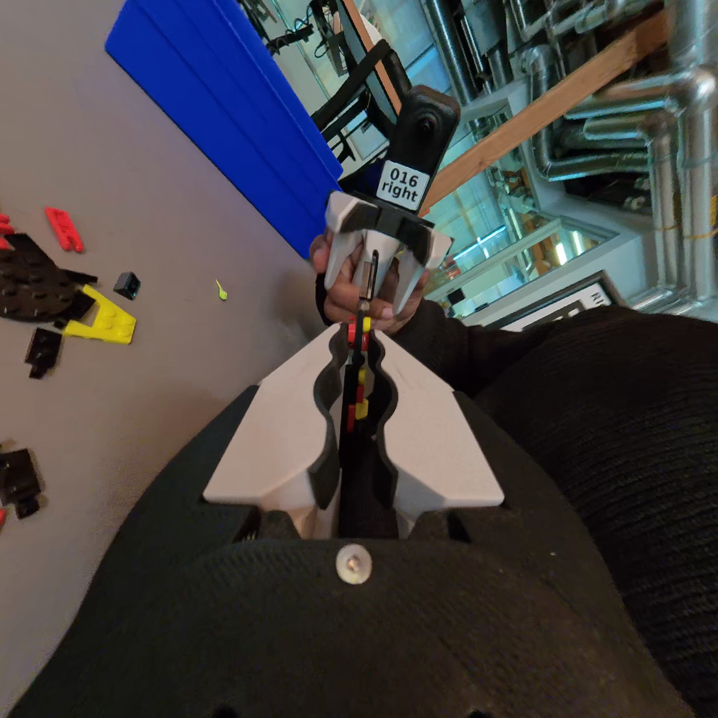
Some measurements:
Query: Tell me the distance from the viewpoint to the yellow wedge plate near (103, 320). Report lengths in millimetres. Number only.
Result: 145
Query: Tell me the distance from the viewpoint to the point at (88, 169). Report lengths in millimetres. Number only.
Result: 186
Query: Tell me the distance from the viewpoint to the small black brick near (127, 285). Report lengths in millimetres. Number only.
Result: 165
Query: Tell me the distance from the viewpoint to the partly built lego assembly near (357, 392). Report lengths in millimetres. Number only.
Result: 136
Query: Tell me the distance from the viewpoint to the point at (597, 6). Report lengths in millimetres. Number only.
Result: 2090
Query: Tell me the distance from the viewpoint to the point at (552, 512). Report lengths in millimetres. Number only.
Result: 62
